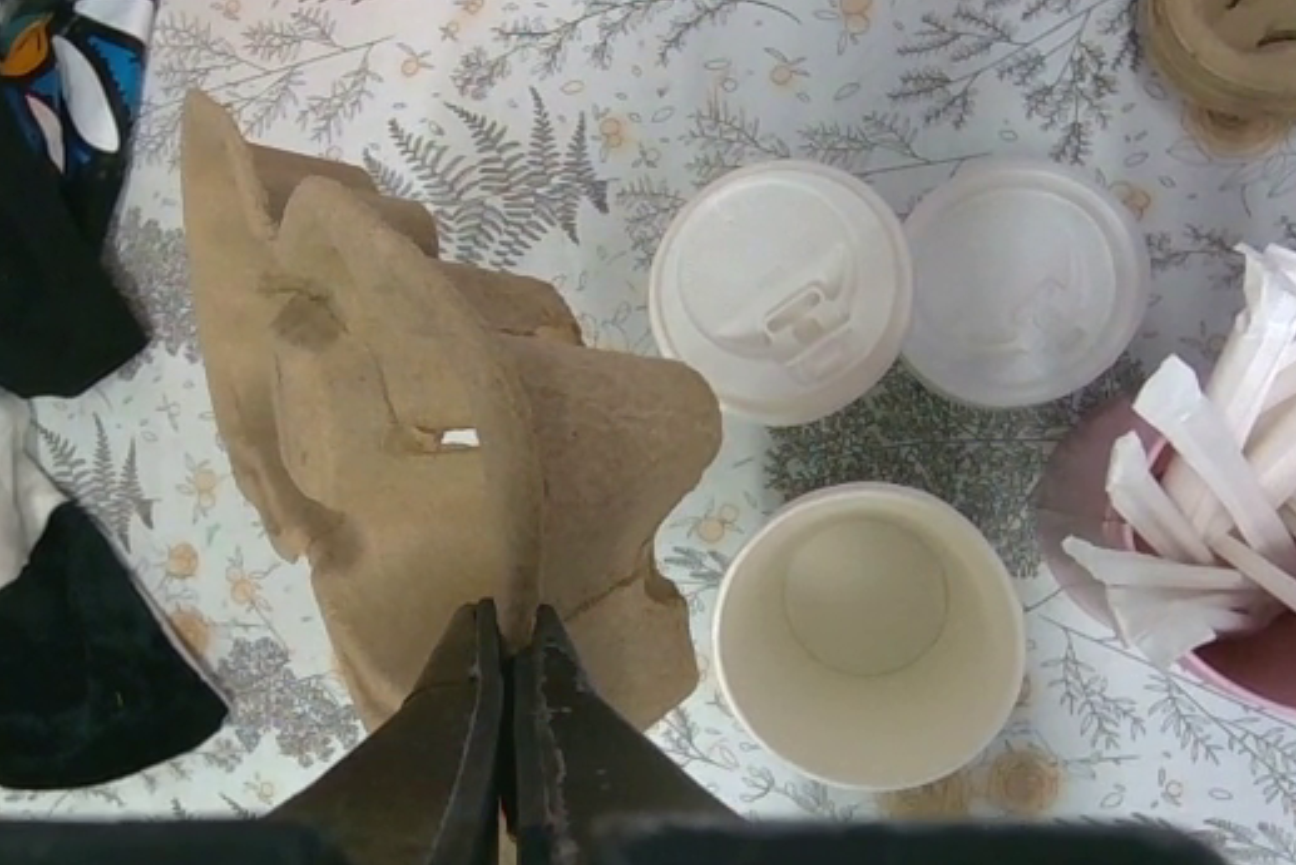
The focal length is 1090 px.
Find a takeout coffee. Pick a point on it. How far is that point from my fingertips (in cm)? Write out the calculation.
Where the fingertips would meet: pixel (510, 625), depth ~ 14.9 cm
Takeout coffee: pixel (778, 292), depth ~ 36.4 cm
Ahead = object depth - fingertip depth = 36.4 - 14.9 = 21.5 cm
Right of the fingertips ~ 8.9 cm
Down from the fingertips ~ -8.5 cm
Total distance = sqrt(ahead**2 + right**2 + down**2) = sqrt(21.5**2 + 8.9**2 + (-8.5)**2) = 24.8 cm
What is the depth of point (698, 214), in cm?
37.2
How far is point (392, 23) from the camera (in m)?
0.53
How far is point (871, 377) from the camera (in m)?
0.36
